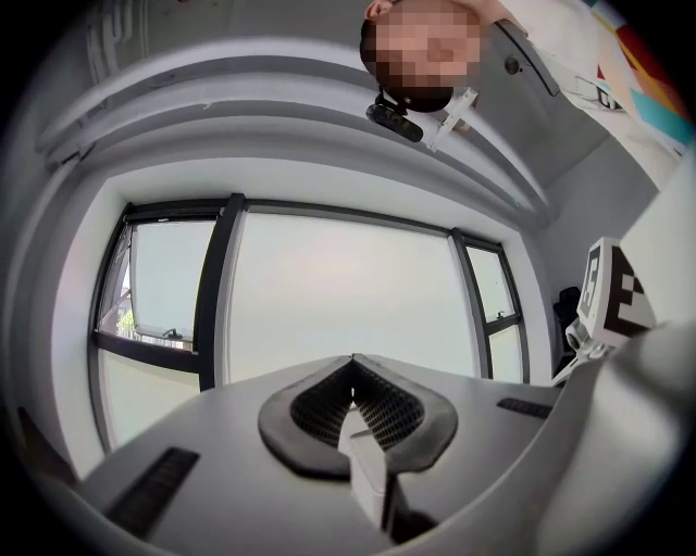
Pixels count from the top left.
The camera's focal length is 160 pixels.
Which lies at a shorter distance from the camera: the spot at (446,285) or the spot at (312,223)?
the spot at (312,223)
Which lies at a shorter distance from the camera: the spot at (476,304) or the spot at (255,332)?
the spot at (255,332)
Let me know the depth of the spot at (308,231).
35.4 inches
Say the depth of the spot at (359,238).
38.6 inches
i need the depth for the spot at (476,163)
31.0 inches
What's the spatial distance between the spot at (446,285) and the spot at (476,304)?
10.7 inches
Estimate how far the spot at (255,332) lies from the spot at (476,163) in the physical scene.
64.2 inches
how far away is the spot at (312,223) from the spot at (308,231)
2.7 inches
